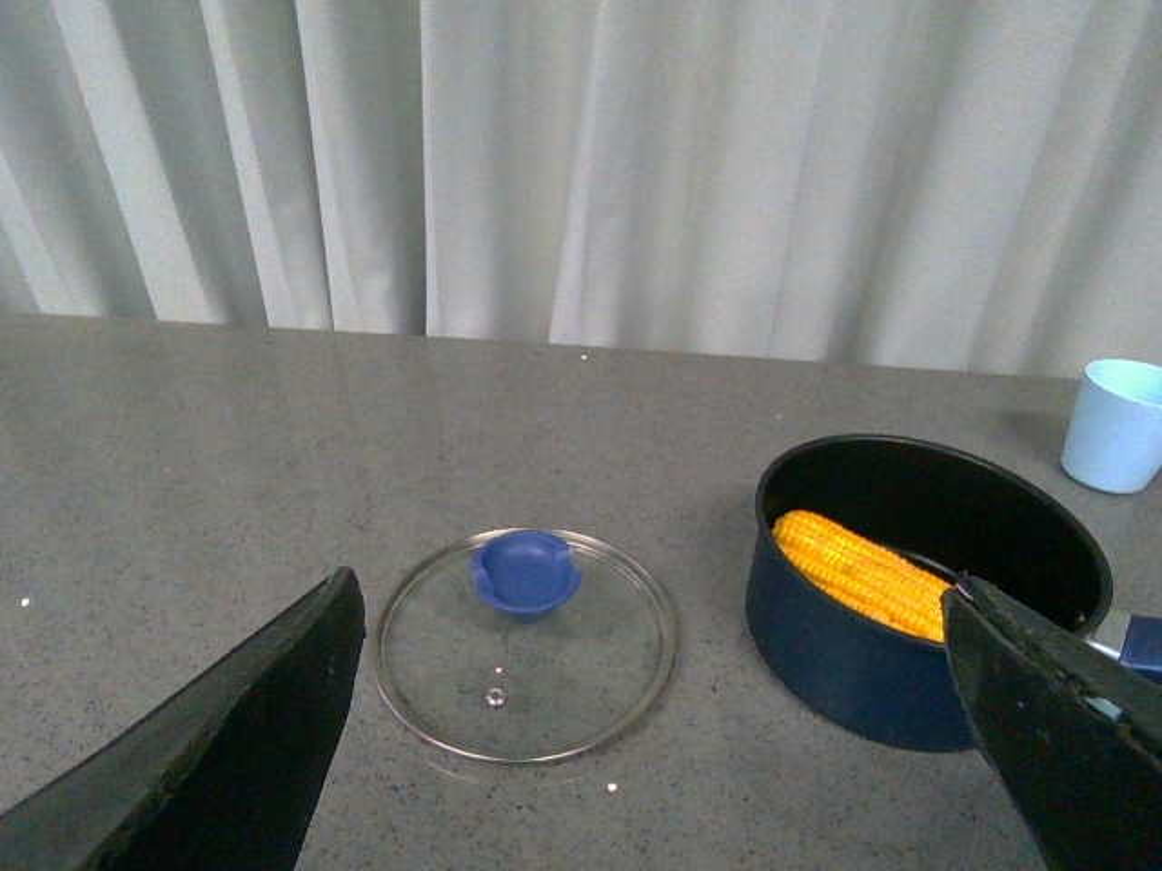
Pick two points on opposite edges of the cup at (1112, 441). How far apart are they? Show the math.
Actual span ≈ 10.2 cm
Endpoints: (1112, 360), (1112, 492)
Span in pixels = 492 - 360 = 132 px
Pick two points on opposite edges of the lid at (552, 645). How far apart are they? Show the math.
Actual span ≈ 16.5 cm
Endpoints: (376, 645), (674, 645)
Span in pixels = 674 - 376 = 298 px
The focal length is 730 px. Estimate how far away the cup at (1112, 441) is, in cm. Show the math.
Distance from the camera = focal length × actual span / span in pixels = 730 × 10.2 / 132 = 56.4 cm
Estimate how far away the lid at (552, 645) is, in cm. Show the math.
Distance from the camera = focal length × actual span / span in pixels = 730 × 16.5 / 298 = 40.4 cm
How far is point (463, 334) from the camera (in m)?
0.742
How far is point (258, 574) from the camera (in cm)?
45.1
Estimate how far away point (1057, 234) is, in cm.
64.7
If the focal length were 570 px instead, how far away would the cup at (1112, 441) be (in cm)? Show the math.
Distance from the camera = focal length × actual span / span in pixels = 570 × 10.2 / 132 = 44.0 cm
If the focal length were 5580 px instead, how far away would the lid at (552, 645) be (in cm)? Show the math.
Distance from the camera = focal length × actual span / span in pixels = 5580 × 16.5 / 298 = 309.0 cm
